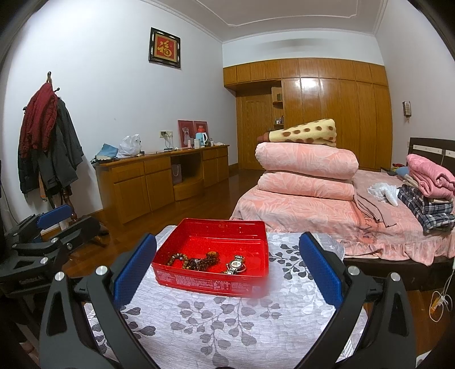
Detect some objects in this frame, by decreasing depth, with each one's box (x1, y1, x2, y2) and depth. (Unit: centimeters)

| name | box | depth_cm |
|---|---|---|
| wooden wardrobe | [224, 58, 392, 171] | 320.7 |
| framed red picture | [194, 121, 209, 137] | 297.8 |
| framed red picture | [178, 120, 195, 148] | 272.8 |
| framed red picture | [149, 28, 181, 68] | 193.1 |
| white plastic bag | [116, 134, 141, 158] | 154.9 |
| wooden sideboard cabinet | [94, 145, 229, 225] | 151.0 |
| pink rolled quilt | [258, 171, 355, 201] | 102.4 |
| yellow spotted rolled blanket | [257, 119, 336, 147] | 90.1 |
| pink rolled quilt | [255, 142, 358, 180] | 88.5 |
| red plastic box | [152, 218, 269, 297] | 53.4 |
| brown beaded bracelet | [167, 251, 220, 271] | 41.5 |
| silver wristwatch | [223, 255, 246, 275] | 38.0 |

